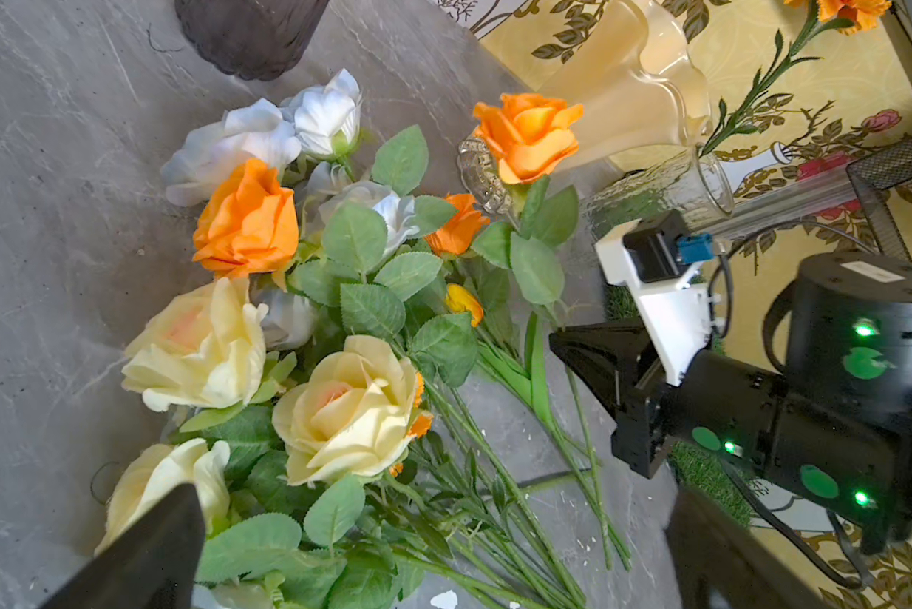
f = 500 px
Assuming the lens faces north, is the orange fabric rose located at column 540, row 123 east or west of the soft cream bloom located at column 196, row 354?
east
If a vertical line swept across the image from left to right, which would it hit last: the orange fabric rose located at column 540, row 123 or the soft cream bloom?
the orange fabric rose
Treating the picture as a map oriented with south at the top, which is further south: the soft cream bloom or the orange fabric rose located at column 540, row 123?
the orange fabric rose
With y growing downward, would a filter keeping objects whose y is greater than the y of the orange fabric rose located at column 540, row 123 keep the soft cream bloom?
yes
